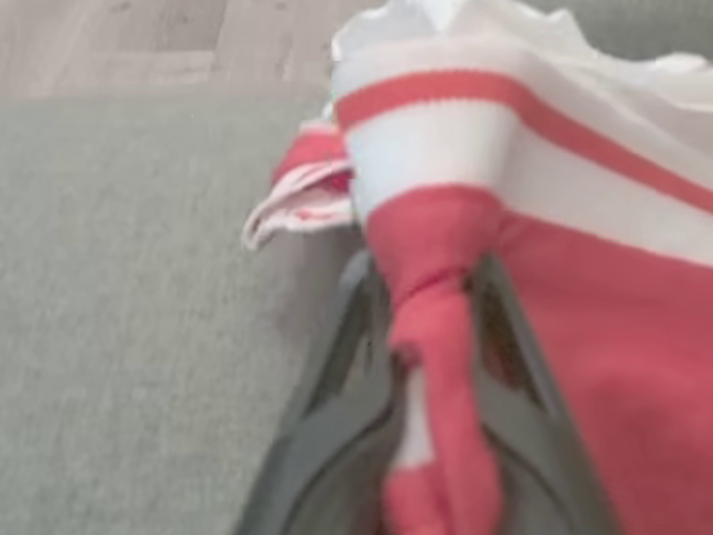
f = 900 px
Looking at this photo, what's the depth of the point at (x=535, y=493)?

about 73 millimetres

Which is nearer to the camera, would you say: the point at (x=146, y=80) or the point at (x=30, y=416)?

the point at (x=30, y=416)

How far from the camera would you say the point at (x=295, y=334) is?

about 225 millimetres

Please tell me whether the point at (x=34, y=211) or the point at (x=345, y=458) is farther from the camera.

the point at (x=34, y=211)

